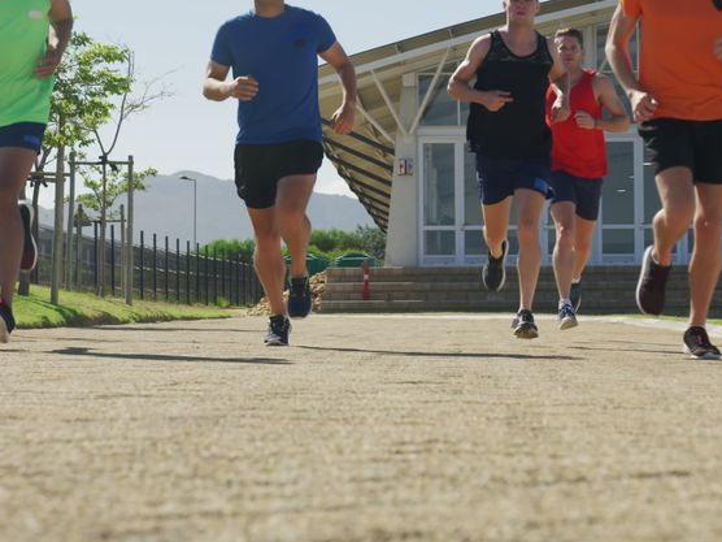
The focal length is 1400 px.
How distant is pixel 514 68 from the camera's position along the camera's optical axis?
849 cm

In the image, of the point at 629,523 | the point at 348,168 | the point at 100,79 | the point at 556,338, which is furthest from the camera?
the point at 348,168

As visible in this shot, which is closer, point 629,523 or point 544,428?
point 629,523

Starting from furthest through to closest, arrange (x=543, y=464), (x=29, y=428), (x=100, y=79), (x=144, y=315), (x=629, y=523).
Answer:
(x=100, y=79)
(x=144, y=315)
(x=29, y=428)
(x=543, y=464)
(x=629, y=523)

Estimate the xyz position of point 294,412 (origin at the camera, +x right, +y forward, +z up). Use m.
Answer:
(-0.16, 3.40, -0.34)

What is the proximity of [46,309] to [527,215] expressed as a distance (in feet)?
25.1

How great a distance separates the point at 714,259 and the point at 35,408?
4006 mm

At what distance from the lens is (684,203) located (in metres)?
6.46

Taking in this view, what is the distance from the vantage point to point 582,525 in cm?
187

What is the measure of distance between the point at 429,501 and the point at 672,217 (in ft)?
15.3

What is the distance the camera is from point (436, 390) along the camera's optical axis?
415 cm

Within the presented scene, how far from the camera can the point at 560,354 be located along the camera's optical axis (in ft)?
21.6

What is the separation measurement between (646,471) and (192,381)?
91.2 inches

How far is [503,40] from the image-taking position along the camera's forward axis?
8.52 metres

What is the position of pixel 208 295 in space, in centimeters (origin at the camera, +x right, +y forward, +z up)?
(-420, 3863, -68)

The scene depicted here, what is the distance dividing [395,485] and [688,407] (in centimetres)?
156

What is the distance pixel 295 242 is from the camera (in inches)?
300

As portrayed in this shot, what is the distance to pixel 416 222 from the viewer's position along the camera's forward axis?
31633 mm

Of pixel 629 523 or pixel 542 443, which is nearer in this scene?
pixel 629 523

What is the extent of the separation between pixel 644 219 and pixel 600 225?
978 mm

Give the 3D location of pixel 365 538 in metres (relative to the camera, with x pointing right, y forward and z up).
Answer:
(0.01, 1.78, -0.34)

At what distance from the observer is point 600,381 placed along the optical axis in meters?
4.55
